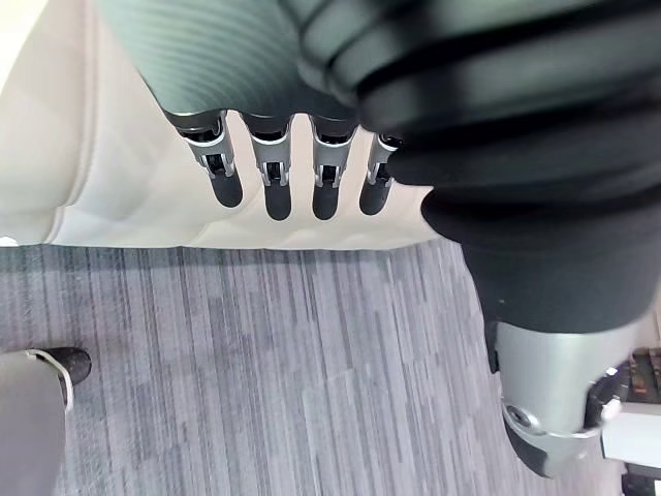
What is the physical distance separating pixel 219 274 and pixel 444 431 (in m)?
1.054

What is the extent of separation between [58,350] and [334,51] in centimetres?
64.9

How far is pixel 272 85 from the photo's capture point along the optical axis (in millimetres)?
71

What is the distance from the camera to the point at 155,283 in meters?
0.615

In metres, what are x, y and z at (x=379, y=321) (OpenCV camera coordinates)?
(0.133, 0.209, 1.021)

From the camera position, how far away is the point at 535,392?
70 millimetres

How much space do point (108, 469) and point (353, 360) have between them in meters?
0.581

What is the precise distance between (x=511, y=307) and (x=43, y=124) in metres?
0.263

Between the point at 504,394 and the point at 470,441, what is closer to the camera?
the point at 504,394

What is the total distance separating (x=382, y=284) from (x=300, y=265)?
0.348 meters

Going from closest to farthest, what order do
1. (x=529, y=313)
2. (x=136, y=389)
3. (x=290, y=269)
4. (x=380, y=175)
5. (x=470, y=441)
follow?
(x=529, y=313)
(x=380, y=175)
(x=136, y=389)
(x=290, y=269)
(x=470, y=441)

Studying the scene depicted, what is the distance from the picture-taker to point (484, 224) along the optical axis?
61 millimetres

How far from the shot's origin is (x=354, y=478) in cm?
84.7

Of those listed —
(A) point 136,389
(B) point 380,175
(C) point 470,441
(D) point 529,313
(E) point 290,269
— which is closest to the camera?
(D) point 529,313

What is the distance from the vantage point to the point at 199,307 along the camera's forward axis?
65.8cm

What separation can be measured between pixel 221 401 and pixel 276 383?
4.99 inches

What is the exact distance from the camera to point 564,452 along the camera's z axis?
0.073 m

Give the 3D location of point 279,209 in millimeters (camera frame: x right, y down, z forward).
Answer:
(-34, -28, 180)

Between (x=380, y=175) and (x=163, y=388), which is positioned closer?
(x=380, y=175)

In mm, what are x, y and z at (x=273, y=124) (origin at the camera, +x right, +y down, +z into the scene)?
(-23, -46, 108)

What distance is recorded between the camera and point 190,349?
24.99 inches

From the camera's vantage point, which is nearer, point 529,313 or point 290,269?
point 529,313

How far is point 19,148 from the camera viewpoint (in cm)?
18.5
